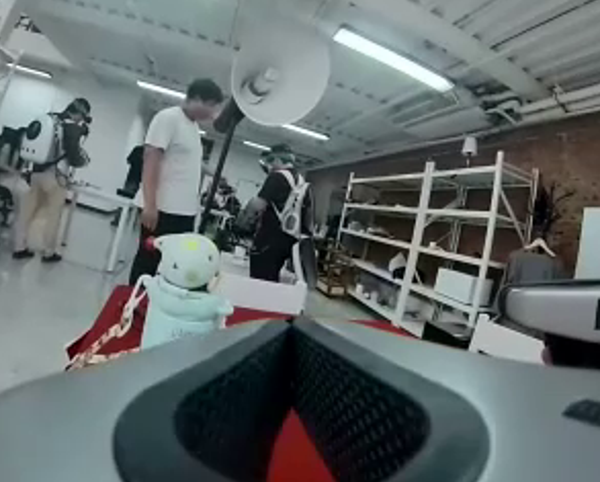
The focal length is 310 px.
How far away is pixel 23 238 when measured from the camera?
7.728 ft

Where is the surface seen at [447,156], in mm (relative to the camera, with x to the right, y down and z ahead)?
(2020, -1073, 3874)

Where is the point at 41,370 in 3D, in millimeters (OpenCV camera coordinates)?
(-1270, 723, 1284)

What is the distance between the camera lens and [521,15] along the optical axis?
1.671m

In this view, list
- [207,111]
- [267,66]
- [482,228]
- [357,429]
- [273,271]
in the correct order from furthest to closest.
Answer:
[482,228] > [273,271] > [207,111] > [267,66] > [357,429]

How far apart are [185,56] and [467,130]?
13.150 ft

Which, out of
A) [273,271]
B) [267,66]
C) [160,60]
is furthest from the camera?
[160,60]

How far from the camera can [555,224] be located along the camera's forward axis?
218.9 centimetres

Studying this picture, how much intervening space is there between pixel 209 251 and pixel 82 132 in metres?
2.889

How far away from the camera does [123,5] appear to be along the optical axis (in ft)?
8.357

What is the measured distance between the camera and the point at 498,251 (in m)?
2.979

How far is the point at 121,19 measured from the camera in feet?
9.239

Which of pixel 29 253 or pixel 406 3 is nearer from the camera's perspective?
pixel 406 3

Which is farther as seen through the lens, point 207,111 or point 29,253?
point 29,253

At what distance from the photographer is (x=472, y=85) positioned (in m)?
2.903

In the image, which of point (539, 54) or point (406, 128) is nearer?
point (539, 54)

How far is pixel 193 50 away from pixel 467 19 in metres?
3.132

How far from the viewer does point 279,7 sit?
2324 mm

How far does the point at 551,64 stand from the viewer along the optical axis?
6.888 ft

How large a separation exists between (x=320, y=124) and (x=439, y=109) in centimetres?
232.1

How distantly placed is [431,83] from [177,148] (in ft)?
7.453

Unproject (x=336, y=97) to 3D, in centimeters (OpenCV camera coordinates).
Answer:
(56.3, -208.3, 417.2)

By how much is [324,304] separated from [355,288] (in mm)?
659
